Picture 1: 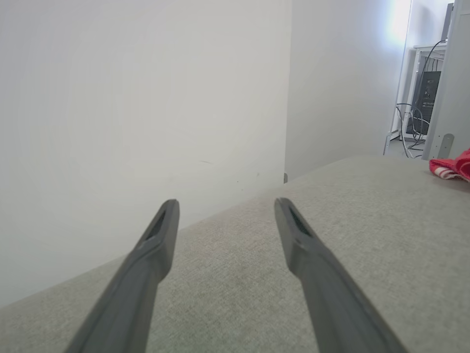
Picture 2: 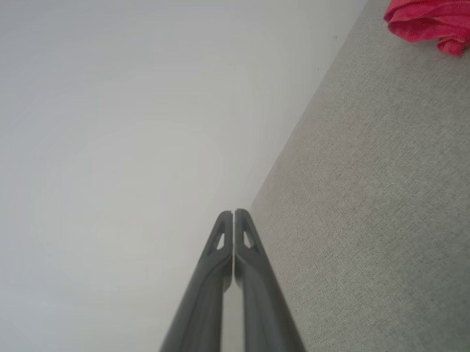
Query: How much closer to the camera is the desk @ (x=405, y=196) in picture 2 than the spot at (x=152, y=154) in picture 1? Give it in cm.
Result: 21.4
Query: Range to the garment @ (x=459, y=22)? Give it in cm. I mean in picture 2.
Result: 15.0
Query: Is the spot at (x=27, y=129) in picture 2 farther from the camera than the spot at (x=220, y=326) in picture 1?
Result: yes
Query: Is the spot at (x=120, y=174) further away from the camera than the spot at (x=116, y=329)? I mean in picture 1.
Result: yes
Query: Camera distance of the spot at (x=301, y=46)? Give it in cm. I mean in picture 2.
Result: 53.5
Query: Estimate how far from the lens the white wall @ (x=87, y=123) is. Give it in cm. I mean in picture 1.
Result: 30.9
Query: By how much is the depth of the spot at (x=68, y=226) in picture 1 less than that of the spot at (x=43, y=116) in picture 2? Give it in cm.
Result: 19.5
